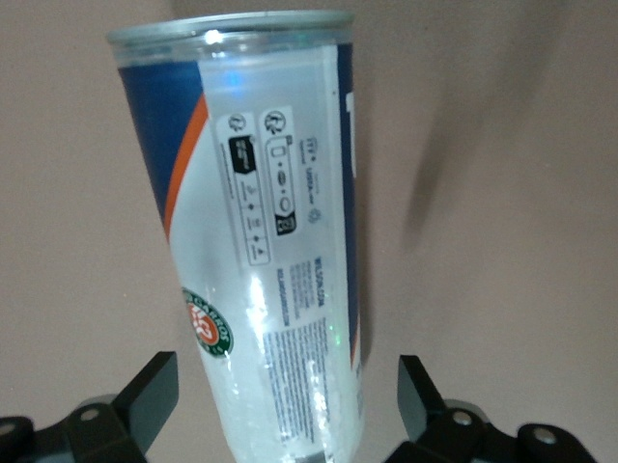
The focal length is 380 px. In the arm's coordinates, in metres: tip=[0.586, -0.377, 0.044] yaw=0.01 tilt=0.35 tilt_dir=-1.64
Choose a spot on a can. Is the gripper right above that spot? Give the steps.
Can: at (241, 98)
Going straight down, the gripper lands at: (288, 377)
Error right in the image ≈ -0.004 m
Error up in the image ≈ 0.117 m
Image right, in the arm's axes = (cos(yaw), sin(yaw)) = (cos(0.01), sin(0.01)) = (1.000, 0.010)
Image up, in the arm's axes = (-sin(yaw), cos(yaw)) = (-0.010, 1.000)
Move = error right × image right + error up × image up = -0.004 × (1.000, 0.010) + 0.117 × (-0.010, 1.000) = (-0.005, 0.117) m
Goal = tip + move = (0.586, -0.377) + (-0.005, 0.117) = (0.581, -0.260) m
Distance to move = √((-0.005)² + 0.117²) = 0.117 m
Lined up (within 0.02 m)? 0.117 ≥ 0.02, so no
